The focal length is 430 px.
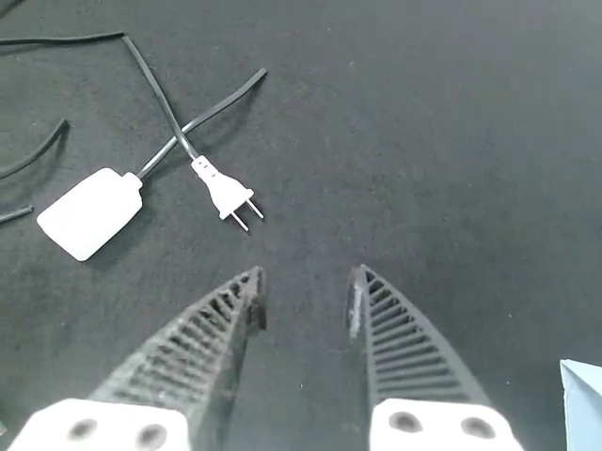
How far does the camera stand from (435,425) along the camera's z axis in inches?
2.92

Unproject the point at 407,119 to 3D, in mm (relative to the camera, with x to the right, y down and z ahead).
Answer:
(78, -70, 300)

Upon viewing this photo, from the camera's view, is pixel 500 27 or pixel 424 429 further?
pixel 500 27

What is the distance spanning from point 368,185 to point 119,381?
21.5 centimetres

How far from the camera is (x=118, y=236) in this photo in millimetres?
246

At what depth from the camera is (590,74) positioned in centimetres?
33.4

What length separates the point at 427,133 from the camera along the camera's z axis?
0.297m

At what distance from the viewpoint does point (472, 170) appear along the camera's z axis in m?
0.289

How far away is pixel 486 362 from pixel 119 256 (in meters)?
0.215

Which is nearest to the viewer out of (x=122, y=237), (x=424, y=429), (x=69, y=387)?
(x=424, y=429)

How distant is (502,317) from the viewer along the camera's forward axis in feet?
0.828

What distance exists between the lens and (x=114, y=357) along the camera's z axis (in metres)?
0.221

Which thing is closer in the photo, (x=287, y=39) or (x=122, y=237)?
(x=122, y=237)

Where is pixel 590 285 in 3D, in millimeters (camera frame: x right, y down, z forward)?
(183, 41, 266)

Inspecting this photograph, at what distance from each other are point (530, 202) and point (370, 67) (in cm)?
14.6

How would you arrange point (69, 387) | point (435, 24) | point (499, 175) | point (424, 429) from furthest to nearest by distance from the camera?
point (435, 24) > point (499, 175) > point (69, 387) > point (424, 429)

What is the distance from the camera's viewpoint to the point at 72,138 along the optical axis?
26.6 centimetres

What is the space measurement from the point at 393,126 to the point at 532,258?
0.405 ft

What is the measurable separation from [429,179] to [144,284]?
18.9cm

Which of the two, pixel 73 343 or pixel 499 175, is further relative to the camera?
pixel 499 175

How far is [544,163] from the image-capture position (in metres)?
0.298

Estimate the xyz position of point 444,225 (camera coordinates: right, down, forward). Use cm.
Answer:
(9.4, 0.4, 27.1)

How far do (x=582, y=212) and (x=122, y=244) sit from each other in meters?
0.293
